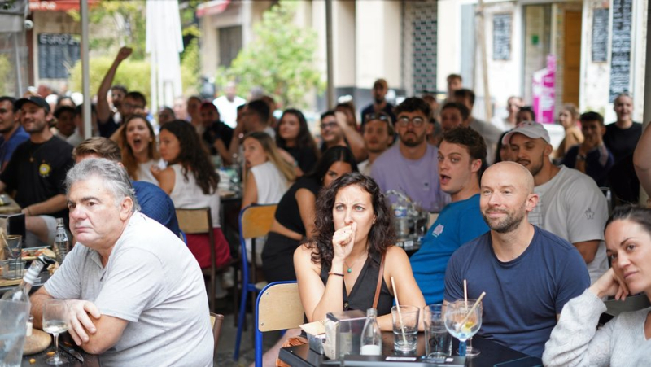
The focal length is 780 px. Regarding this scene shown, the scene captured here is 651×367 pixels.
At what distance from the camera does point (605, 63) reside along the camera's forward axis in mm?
13555

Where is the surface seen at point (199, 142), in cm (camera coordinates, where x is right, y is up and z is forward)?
(-99, 32, 616)

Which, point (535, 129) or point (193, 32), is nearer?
point (535, 129)

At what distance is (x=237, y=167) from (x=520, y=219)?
18.6ft

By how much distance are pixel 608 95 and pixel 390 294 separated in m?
10.8

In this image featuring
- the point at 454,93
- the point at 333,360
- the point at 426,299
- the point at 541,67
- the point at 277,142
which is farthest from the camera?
the point at 541,67

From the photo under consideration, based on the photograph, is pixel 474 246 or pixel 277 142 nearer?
pixel 474 246

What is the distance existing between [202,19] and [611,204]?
2309 centimetres

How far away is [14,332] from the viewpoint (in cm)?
255

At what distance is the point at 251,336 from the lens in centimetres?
600

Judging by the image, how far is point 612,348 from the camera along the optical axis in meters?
2.64

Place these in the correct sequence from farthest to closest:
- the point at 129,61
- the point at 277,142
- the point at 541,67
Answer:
1. the point at 129,61
2. the point at 541,67
3. the point at 277,142

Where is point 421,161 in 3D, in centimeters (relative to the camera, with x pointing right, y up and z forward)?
(76, 18, 623)

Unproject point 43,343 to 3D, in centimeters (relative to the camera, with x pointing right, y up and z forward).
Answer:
(-104, -59, 288)

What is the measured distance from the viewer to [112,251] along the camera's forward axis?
2902 millimetres

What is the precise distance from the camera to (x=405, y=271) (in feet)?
11.2

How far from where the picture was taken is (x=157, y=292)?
2844mm

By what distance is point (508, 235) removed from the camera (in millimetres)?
3164

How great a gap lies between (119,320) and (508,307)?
1535 mm

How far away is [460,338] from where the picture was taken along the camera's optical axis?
106 inches

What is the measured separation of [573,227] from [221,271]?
272 cm

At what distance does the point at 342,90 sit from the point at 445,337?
17.5m
